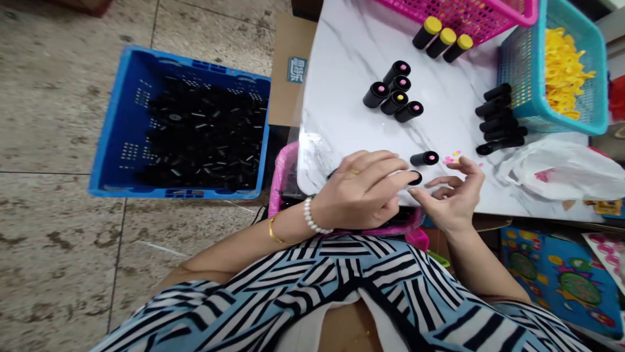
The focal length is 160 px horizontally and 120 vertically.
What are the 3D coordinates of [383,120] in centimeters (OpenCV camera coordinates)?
(11.8, -12.7, 25.4)

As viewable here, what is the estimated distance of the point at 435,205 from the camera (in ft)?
0.61

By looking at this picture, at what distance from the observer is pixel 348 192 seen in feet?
0.53

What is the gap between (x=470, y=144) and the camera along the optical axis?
0.26 metres

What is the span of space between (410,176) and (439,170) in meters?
0.18

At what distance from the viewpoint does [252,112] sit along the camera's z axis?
793 mm

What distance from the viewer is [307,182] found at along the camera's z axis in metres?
0.25

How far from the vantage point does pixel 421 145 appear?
0.26 metres

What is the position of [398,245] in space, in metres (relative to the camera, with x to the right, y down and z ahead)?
(0.132, 0.147, 0.230)

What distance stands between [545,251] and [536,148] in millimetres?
759

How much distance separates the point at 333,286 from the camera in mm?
180

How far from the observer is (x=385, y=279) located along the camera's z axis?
17.6 centimetres

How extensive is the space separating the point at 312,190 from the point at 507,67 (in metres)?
0.55

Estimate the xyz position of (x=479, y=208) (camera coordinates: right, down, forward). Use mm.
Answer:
(369, 99, 272)

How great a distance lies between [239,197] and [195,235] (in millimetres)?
543

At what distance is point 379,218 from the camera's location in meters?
0.18
